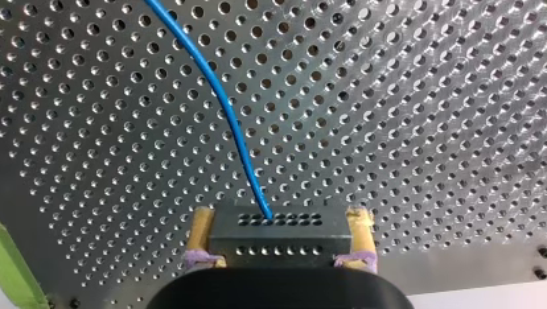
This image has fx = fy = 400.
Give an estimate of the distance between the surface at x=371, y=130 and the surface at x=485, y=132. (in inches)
3.8 in

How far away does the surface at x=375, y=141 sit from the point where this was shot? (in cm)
34.2 cm

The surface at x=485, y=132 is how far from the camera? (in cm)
33.8 cm

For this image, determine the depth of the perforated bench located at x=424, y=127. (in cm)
33.6 cm

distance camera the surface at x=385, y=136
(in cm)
34.0 cm

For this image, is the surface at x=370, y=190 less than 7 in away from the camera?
No

